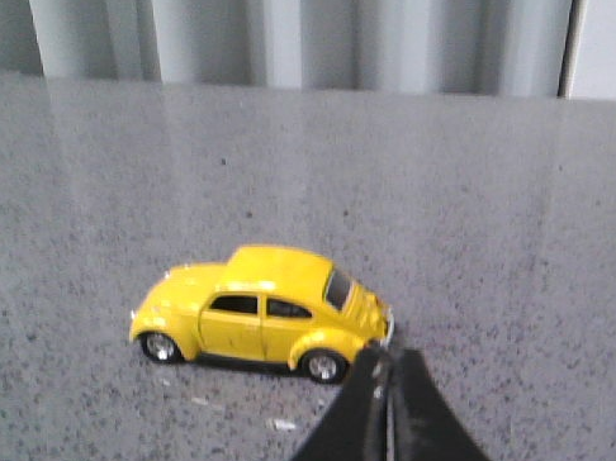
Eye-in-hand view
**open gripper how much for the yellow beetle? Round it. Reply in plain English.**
Around 5cm across.

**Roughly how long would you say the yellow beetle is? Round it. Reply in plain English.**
11cm, roughly.

